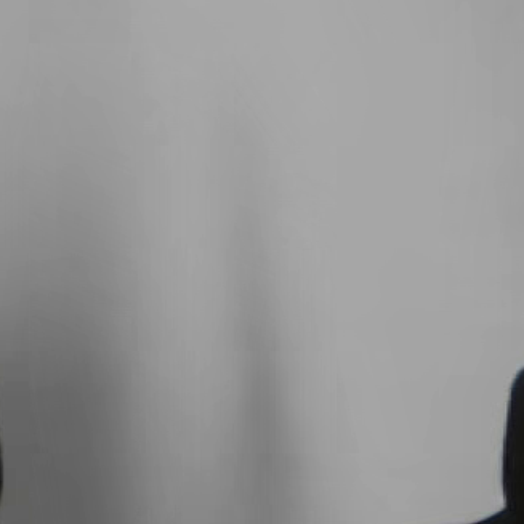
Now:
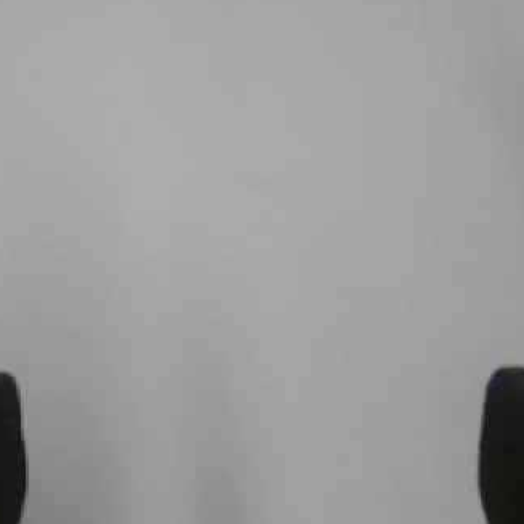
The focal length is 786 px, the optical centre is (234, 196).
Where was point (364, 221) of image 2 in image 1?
[409, 20]
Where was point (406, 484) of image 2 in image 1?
[452, 341]
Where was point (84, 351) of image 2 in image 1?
[88, 197]
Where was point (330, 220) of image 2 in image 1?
[368, 19]
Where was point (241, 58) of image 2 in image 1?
out of view
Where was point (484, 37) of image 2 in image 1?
out of view
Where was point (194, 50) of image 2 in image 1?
out of view
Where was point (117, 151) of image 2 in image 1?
out of view
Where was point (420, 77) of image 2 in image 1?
out of view
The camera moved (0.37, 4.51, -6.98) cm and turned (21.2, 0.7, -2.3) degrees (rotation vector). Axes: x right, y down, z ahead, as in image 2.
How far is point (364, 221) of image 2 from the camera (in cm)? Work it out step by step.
In image 1: (409, 20)
Lens distortion: small
Without the rotation = (409, 20) rotated by (-21.2, -0.7, 2.3) degrees = (398, 321)
Parallax in y = 321 - 221 = 100 px
Pixels from centre = 321 - 196 = 125 px
Depth = (focal length * move down - pixels from centre * move ahead) / parallax = (786 * 4.51 - 125 * (-6.98)) / 100 = (3544.86 - (-872.5)) / 100 = 4417.36 / 100 = 44.2 cm
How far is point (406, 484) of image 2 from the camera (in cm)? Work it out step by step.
In image 1: (452, 341)
Lens distortion: small
Without the rotation = (452, 341) rotated by (-21.2, -0.7, 2.3) degrees = (462, 690)
Parallax in y = 690 - 484 = 206 px
Pixels from centre = 690 - 196 = 494 px
Depth = (focal length * move down - pixels from centre * move ahead) / parallax = (786 * 4.51 - 494 * (-6.98)) / 206 = (3544.86 - (-3448.12)) / 206 = 6992.98 / 206 = 33.9 cm
